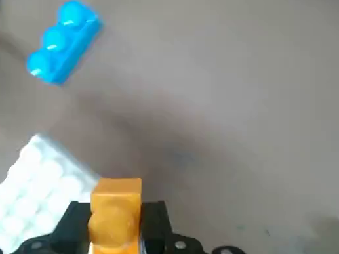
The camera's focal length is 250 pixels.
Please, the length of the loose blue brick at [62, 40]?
At full length, the loose blue brick at [62, 40] measures close to 9.7cm.
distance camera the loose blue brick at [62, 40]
Relative to the camera, the loose blue brick at [62, 40] sits at a depth of 27.6cm.
